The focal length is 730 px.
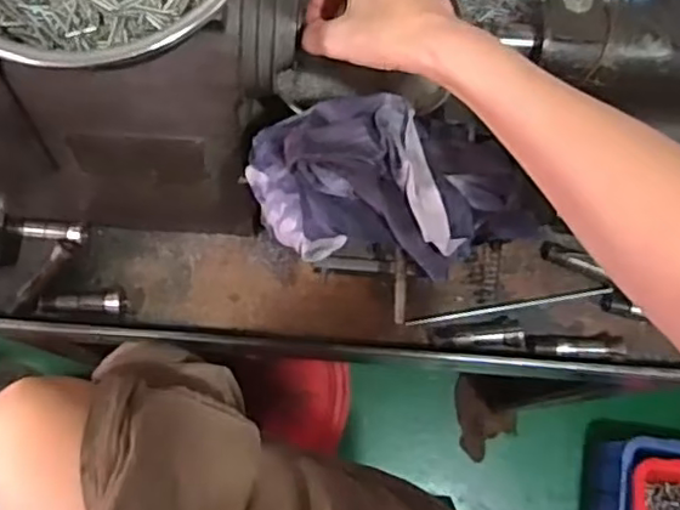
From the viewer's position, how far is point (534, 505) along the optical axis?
1.301m

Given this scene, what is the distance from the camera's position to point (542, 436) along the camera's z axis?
132.6 cm

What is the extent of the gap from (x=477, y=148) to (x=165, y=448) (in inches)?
10.08

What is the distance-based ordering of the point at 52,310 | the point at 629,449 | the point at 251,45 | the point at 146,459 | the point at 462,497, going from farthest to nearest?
the point at 462,497 → the point at 629,449 → the point at 52,310 → the point at 251,45 → the point at 146,459

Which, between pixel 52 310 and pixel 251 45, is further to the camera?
pixel 52 310

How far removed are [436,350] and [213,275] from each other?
0.213 m

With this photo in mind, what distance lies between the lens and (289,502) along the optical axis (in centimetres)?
42.0

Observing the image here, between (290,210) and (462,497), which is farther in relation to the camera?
(462,497)

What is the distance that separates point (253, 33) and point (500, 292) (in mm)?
344

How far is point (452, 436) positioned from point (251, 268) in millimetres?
761

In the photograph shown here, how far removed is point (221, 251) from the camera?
0.682 m

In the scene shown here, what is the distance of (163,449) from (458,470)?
38.91 inches

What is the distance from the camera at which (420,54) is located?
40.3 centimetres

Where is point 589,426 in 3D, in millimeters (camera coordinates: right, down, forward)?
(443, 306, 1327)

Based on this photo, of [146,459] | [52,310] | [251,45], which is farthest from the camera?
[52,310]

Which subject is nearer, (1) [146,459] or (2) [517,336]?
(1) [146,459]

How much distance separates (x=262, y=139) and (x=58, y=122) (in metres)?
0.147

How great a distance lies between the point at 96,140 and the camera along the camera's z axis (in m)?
0.518

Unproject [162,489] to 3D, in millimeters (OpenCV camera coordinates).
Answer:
(-97, 128, 392)

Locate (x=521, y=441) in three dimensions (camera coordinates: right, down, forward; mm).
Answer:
(323, 333, 1324)

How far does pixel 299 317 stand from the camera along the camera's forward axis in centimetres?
66.2

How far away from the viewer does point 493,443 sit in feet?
4.320

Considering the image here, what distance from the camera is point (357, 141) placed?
0.436 meters
